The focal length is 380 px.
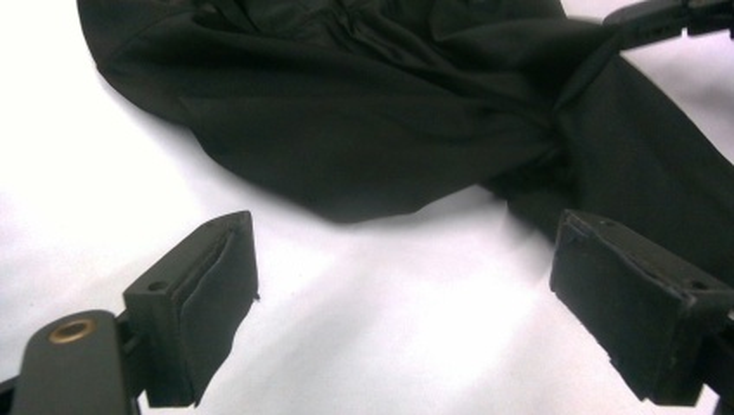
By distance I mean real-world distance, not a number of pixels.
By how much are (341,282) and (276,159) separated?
0.229 ft

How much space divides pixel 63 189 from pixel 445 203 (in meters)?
0.176

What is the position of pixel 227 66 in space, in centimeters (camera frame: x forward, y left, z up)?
(21.2, 7.9, 8.0)

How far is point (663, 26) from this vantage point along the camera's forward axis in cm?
24.0

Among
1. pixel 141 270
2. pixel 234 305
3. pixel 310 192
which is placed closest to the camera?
pixel 234 305

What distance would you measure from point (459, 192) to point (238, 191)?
110 millimetres

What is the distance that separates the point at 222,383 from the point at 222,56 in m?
0.169

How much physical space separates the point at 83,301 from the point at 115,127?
9.1 cm

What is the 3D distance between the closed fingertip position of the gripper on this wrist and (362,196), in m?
0.070

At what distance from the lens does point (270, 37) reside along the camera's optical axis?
0.783 feet

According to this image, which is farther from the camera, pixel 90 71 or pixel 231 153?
pixel 90 71

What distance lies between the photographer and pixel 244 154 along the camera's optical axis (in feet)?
0.604

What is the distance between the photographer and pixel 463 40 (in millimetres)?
248

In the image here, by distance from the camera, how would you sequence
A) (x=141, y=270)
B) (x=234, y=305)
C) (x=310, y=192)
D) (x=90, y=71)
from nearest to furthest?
(x=234, y=305)
(x=141, y=270)
(x=310, y=192)
(x=90, y=71)

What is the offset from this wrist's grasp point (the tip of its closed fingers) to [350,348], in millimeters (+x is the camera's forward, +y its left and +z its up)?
(32, 16, -47)

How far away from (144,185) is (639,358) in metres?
0.188

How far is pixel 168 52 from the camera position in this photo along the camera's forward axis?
0.664 ft

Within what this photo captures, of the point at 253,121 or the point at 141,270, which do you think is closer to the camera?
the point at 141,270

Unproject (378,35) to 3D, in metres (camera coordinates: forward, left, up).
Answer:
(0.253, -0.007, 0.117)

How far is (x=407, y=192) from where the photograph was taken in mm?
185

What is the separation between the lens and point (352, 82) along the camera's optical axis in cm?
22.1

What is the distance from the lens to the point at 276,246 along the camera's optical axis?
0.539 ft

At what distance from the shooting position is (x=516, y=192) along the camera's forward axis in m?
0.199

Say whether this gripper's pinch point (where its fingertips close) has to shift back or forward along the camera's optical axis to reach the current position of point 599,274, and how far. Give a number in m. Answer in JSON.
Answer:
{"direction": "back", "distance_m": 0.036}

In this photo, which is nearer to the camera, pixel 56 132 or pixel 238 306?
pixel 238 306

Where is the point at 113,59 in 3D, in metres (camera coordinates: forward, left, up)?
(0.198, 0.135, 0.079)

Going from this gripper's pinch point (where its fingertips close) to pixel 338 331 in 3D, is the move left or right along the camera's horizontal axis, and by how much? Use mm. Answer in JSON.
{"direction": "left", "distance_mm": 21}
